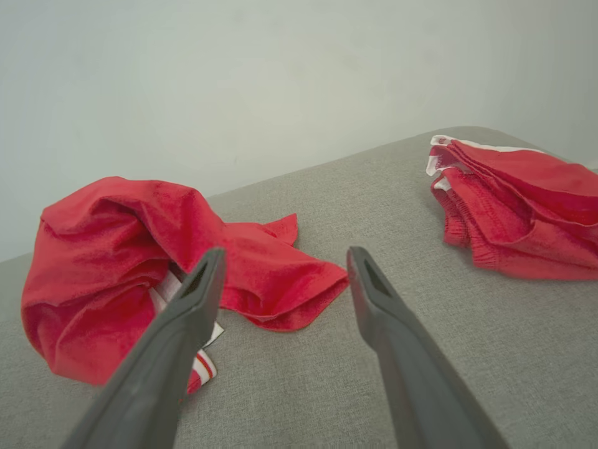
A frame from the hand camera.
Which sits closer to the camera, point column 213, row 122 or point column 441, row 289, in this frame?
It's point column 441, row 289.
If I'm looking through this camera, how far away is point column 527, row 297? Roughly is fine.
Depth: 21 centimeters.
is the camera less than 50 centimeters away from point column 367, row 391
Reply YES or NO.
YES
How far away does point column 61, row 73 sit from the point where this was shot? Roughly is fine.
Its depth is about 49 centimeters.
Which of the two, point column 256, row 297 or point column 74, row 127, is further from the camera?
That would be point column 74, row 127.
